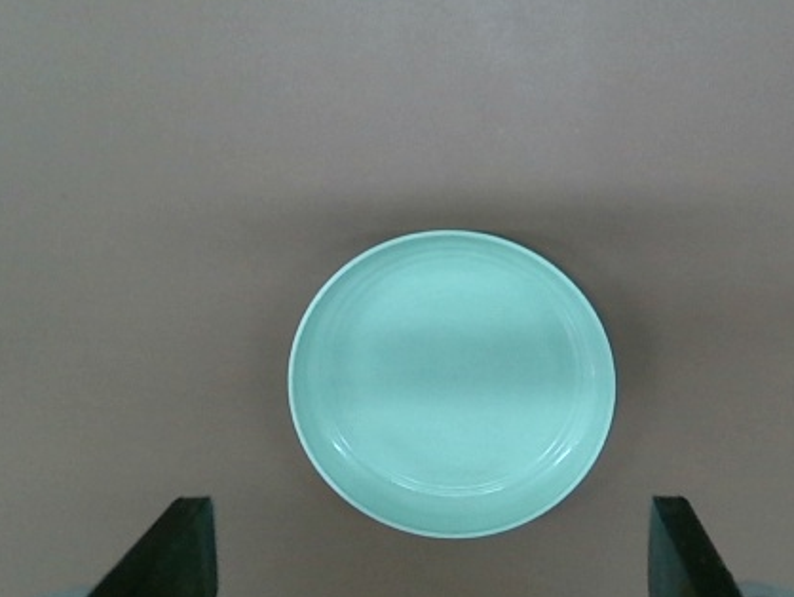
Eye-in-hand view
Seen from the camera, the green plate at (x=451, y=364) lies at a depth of forty-seven centimetres.
